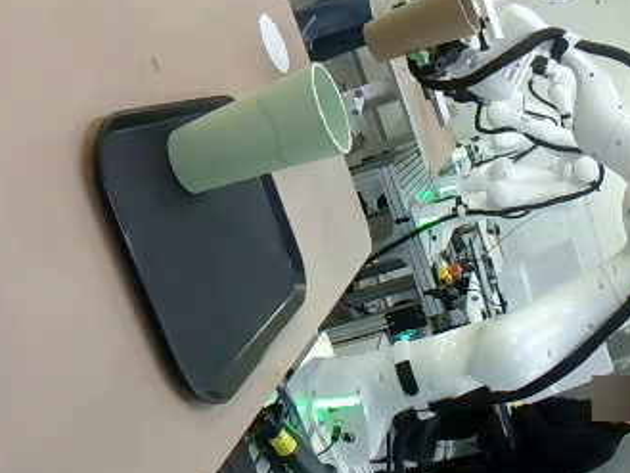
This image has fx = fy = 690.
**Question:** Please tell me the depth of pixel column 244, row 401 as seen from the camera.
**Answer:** The depth of pixel column 244, row 401 is 646 mm.

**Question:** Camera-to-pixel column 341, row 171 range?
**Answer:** From where the picture was taken, pixel column 341, row 171 is about 1190 mm away.

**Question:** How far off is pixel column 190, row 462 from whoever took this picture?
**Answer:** In this image, the depth of pixel column 190, row 462 is roughly 536 mm.

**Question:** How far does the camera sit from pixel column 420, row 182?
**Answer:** Pixel column 420, row 182 has a depth from the camera of 2906 mm.

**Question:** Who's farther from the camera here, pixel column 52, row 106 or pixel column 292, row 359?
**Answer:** Depth comparison of pixel column 52, row 106 and pixel column 292, row 359: the farther is pixel column 292, row 359.

